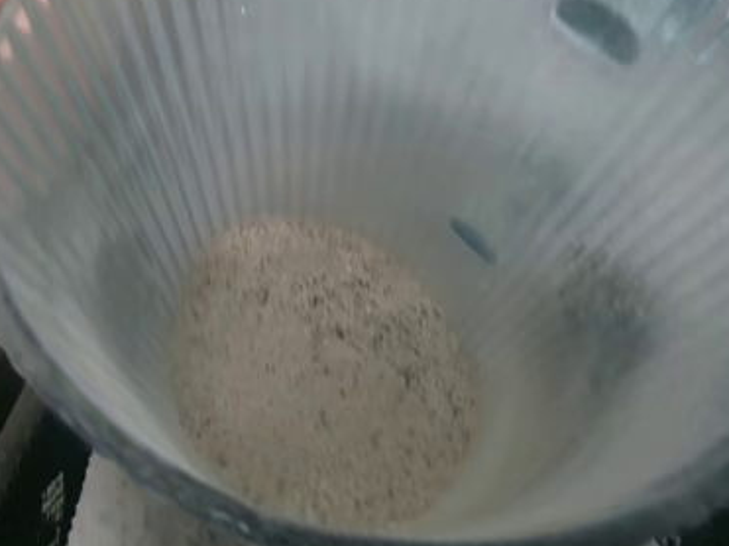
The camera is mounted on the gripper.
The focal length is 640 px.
The point at [578, 118]: more than 20 centimeters from the lens or not?
A. Yes
B. No
B
The cup at [403, 431]: more than 20 centimeters from the lens or not?
A. No
B. Yes
A
The point at [315, 75]: more than 10 centimeters from the lens or not?
A. No
B. Yes
B
The point at [482, 385]: more than 8.6 centimeters from the lens or not?
A. No
B. Yes
B
The point at [368, 480]: more than 6.3 centimeters from the lens or not?
A. No
B. Yes
B
The point at [541, 403]: more than 7.4 centimeters from the lens or not?
A. Yes
B. No
A
Estimate the distance between the camera and the point at [545, 382].
A. 7.4 centimeters
B. 14.1 centimeters
B
What distance separates the point at [378, 401] from the camera?
A. 15.4 centimeters
B. 22.1 centimeters
A
